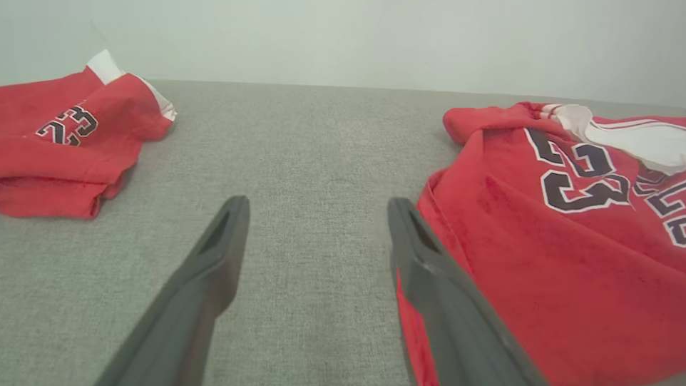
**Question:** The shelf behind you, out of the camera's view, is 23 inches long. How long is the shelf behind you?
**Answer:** 23 inches

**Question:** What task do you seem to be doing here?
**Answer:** Handling or folding red jerseys

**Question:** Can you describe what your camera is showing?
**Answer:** Two dark gripper fingers reach over a grey surface with a crumpled red jersey on the left and more red fabric with numbers and white trim on the right, in front of a pale wall.

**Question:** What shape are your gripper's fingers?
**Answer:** They are long and narrow with rounded tips.

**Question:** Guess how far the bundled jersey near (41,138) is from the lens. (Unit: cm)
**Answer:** 21 centimeters

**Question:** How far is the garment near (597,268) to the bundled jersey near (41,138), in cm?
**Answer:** 38 centimeters

